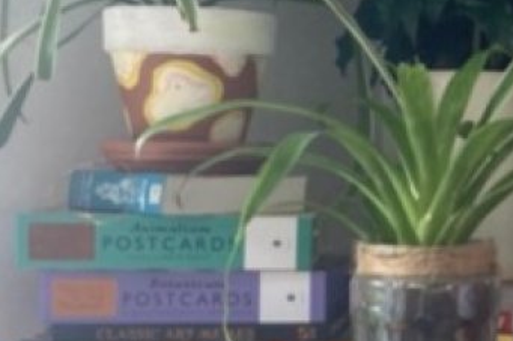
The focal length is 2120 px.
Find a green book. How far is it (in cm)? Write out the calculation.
Position in the image: (164, 241)
Opposite edges: (17, 238), (312, 244)
Apparent span = √((312 − 17)² + (244 − 238)²) = 295 px
Actual span ≈ 17.7 cm
Depth = focal length × actual span ÷ apparent span = 2120 × 17.7 ÷ 295 = 127.2 cm
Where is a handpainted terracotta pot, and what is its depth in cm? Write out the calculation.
Position in the image: (187, 66)
Opposite edges: (109, 54), (261, 77)
Apparent span = √((261 − 109)² + (77 − 54)²) = 154 px
Actual span ≈ 9.4 cm
Depth = focal length × actual span ÷ apparent span = 2120 × 9.4 ÷ 154 = 129.4 cm
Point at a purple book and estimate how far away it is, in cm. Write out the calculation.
Position in the image: (194, 296)
Opposite edges: (38, 299), (348, 293)
Apparent span = √((348 − 38)² + (299 − 293)²) = 310 px
Actual span ≈ 18.6 cm
Depth = focal length × actual span ÷ apparent span = 2120 × 18.6 ÷ 310 = 127.2 cm
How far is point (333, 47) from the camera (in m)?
1.537
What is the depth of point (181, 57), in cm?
129.0
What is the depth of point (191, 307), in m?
1.273
